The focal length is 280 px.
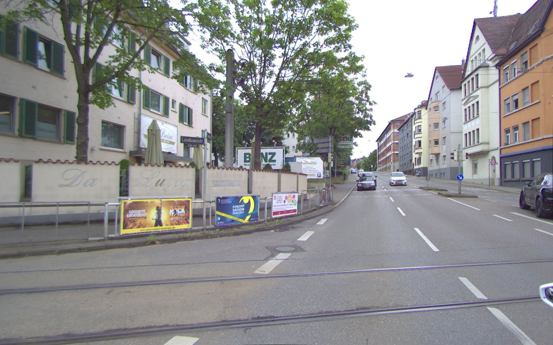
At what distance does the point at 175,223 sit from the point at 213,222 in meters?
1.26

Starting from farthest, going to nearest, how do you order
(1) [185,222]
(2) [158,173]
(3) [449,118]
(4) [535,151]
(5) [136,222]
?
(3) [449,118], (4) [535,151], (2) [158,173], (1) [185,222], (5) [136,222]

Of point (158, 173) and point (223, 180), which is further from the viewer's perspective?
point (223, 180)

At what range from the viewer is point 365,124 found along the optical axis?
28445mm

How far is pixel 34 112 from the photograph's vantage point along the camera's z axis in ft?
39.5

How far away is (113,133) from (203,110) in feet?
36.8

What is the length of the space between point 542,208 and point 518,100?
81.9 feet

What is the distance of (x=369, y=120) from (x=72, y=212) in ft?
86.5

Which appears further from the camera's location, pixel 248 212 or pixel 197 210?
pixel 197 210

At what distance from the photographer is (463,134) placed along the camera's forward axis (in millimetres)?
39723

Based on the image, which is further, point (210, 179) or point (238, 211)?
point (210, 179)

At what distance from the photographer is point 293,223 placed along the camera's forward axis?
1053cm

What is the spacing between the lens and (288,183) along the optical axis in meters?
16.3

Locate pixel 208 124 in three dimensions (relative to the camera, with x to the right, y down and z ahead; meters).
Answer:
(-6.89, -4.72, 27.86)

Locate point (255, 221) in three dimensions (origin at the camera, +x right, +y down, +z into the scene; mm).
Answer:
(-826, 1645, 10346)

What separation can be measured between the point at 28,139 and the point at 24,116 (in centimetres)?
93

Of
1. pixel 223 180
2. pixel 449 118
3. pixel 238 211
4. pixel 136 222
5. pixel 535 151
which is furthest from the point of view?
pixel 449 118

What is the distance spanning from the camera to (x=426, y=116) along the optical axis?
54.3m

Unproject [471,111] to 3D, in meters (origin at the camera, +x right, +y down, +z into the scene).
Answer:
(24.92, -7.78, 36.53)

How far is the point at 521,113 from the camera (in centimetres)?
2805

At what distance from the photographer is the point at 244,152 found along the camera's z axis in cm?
2793

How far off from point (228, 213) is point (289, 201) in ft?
10.8

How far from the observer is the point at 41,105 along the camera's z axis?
1248 cm
